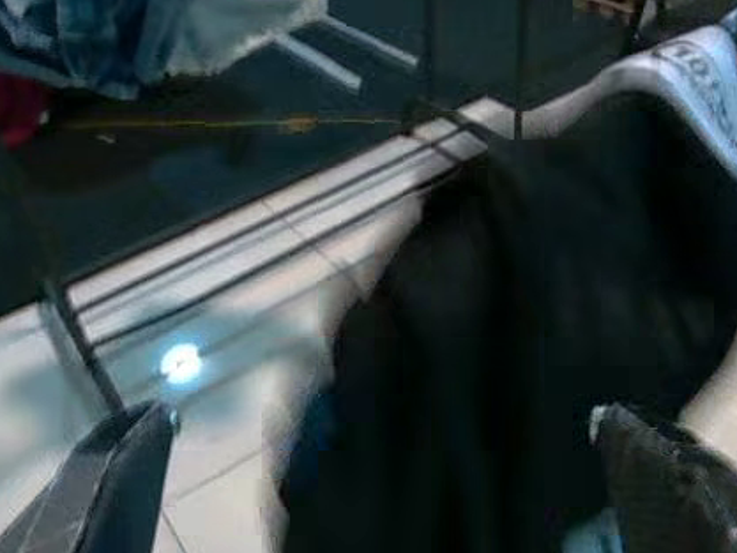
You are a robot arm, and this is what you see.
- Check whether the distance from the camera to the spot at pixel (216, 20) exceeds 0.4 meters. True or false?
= true
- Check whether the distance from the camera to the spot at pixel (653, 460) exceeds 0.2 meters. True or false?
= false
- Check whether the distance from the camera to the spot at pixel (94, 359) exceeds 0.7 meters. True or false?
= true
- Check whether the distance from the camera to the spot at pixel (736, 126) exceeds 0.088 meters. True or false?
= true
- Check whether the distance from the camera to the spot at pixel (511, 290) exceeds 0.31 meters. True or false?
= false
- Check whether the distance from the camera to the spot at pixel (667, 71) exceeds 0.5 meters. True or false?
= false
